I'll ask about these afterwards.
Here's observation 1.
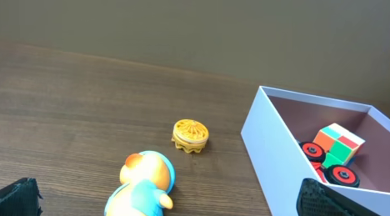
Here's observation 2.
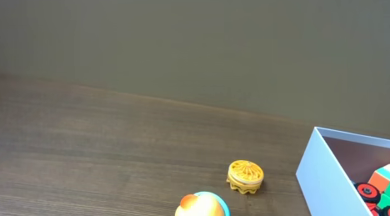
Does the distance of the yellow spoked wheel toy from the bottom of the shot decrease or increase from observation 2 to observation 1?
increase
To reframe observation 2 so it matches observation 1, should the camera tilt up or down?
down
